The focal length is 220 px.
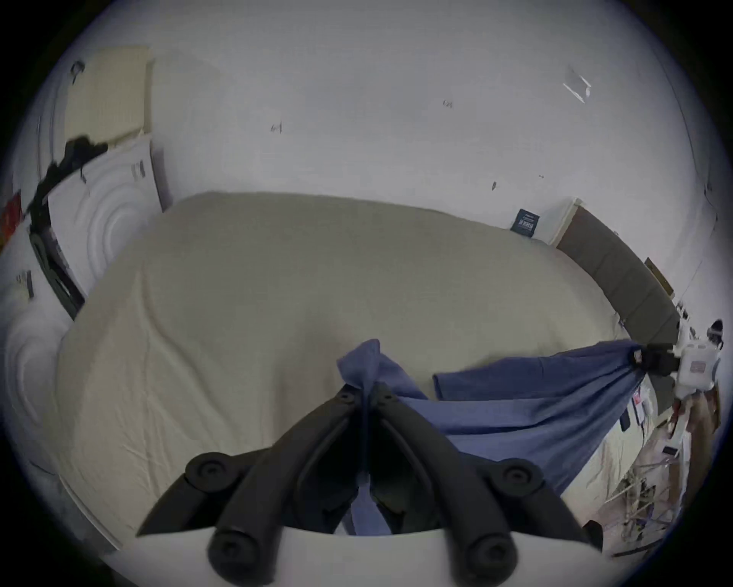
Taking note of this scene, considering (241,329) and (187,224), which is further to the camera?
(187,224)

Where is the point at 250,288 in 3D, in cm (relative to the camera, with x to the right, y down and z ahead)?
(-23.6, -1.2, 39.8)

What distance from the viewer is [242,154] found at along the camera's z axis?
2.262 ft

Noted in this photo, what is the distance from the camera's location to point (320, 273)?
18.22 inches

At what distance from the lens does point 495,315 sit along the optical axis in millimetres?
453

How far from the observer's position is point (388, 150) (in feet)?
2.399

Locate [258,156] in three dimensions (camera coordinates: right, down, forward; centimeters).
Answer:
(-44.9, -57.1, 70.5)

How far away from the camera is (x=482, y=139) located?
66.9 centimetres

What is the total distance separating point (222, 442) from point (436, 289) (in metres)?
0.501

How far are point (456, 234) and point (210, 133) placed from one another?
1.108 m

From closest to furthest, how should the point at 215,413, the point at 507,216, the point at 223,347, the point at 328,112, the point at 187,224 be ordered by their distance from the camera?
the point at 215,413, the point at 223,347, the point at 187,224, the point at 328,112, the point at 507,216

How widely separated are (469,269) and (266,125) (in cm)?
90.6

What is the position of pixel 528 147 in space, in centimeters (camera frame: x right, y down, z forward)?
(74.3, -67.6, 65.7)

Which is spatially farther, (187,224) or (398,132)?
(398,132)

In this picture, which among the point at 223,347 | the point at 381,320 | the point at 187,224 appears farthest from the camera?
the point at 187,224

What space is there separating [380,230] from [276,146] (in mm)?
566

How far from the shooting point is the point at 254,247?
49.8cm

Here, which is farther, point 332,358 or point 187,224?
point 187,224

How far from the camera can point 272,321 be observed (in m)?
0.357

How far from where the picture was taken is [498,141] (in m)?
0.667

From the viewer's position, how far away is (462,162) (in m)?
0.755

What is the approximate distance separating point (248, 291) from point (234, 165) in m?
0.720

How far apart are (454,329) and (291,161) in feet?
2.776
